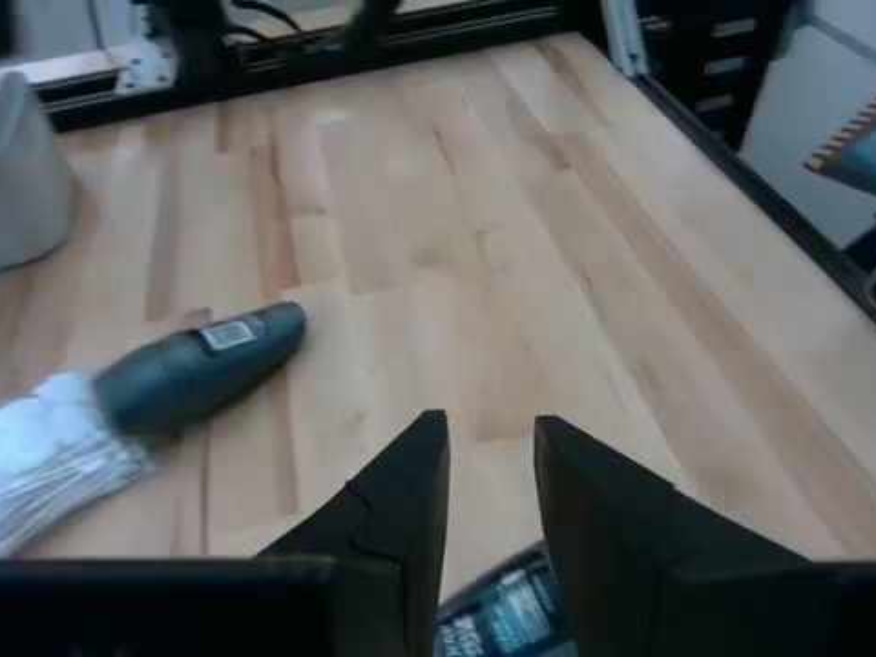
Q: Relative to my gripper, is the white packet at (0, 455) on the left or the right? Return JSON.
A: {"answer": "left"}
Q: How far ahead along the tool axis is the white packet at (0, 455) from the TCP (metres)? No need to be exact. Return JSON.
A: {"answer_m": 0.14}
